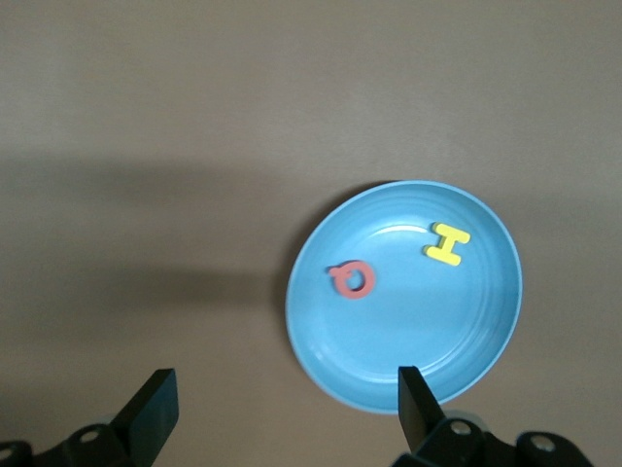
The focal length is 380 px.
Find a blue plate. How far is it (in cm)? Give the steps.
Location: (381, 299)
Edge pixels: (287, 320), (520, 270)
Apparent span = sqrt((520 - 287)^2 + (320 - 270)^2) = 238 px
True span ≈ 19.5 cm
Depth = focal length * true span / apparent span = 380 * 19.5 / 238 = 31.1 cm
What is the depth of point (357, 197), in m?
0.28
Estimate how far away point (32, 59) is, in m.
0.26
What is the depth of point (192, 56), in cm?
27.4
